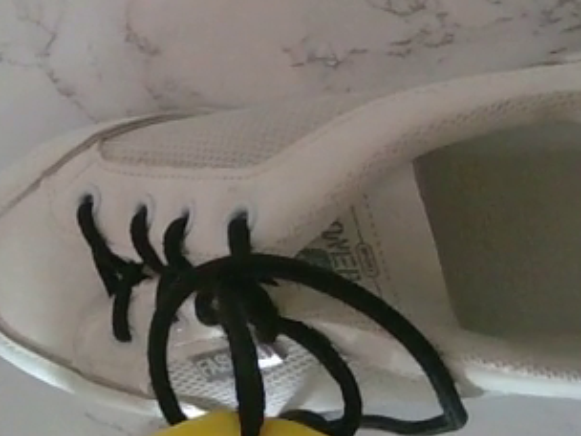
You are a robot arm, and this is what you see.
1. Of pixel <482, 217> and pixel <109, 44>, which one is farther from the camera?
pixel <109, 44>
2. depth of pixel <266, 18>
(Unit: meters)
0.214 meters
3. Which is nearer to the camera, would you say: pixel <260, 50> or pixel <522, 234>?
pixel <522, 234>
